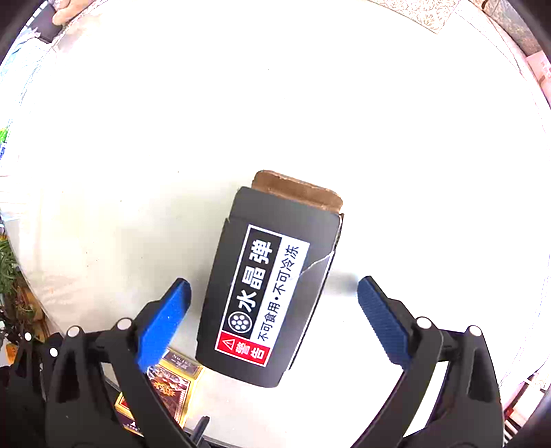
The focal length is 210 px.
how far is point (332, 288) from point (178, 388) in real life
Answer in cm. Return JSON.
{"estimate_cm": 12.8}

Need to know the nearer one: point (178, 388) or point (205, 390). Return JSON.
{"estimate": "point (178, 388)"}

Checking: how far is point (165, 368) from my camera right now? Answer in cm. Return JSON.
{"estimate_cm": 10.2}

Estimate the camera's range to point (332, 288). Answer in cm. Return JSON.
{"estimate_cm": 11.7}

